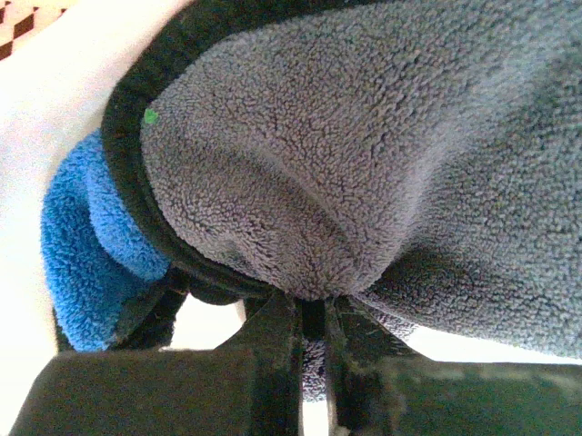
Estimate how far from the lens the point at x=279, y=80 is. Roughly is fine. Approx. 10 centimetres.
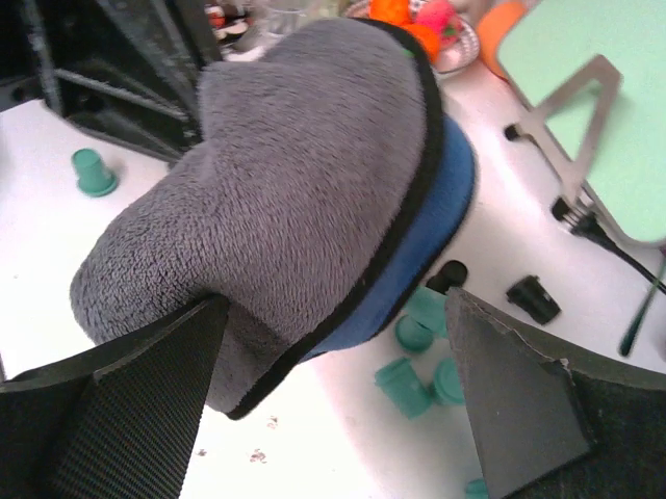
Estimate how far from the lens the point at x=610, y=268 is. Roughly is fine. Approx. 44 centimetres.
